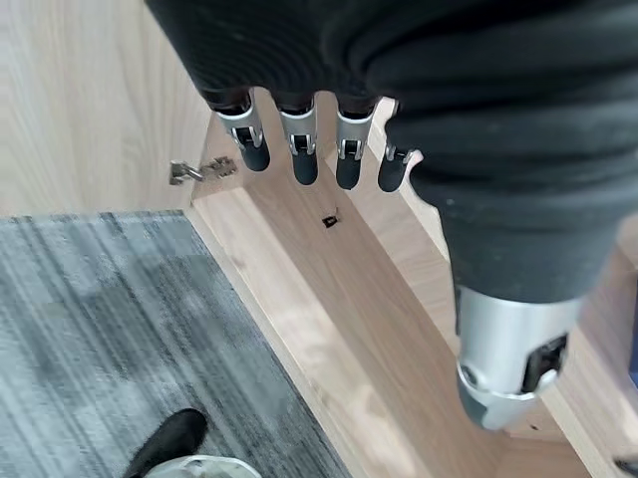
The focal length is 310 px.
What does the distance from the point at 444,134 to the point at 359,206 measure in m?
0.673

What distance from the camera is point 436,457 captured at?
57.5 centimetres

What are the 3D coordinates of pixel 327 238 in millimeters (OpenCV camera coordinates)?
(0, -35, 646)

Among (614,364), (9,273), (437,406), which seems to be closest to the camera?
(614,364)

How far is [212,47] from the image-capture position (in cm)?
7.0

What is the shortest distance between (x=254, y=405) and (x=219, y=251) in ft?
0.897

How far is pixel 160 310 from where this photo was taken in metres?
0.517

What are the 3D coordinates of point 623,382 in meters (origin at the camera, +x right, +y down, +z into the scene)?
(0.250, 0.108, 0.264)

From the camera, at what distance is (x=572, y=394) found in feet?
0.745

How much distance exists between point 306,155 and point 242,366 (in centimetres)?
47.1

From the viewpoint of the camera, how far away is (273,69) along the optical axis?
0.242 feet

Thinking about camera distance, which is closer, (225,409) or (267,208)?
(225,409)

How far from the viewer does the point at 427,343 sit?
664mm

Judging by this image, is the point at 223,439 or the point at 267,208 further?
the point at 267,208

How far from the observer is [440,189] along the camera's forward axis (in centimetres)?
6.2

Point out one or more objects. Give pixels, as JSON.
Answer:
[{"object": "metal door hinge", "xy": [200, 172]}]

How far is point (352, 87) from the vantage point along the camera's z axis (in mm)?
76

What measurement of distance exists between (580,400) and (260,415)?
458mm
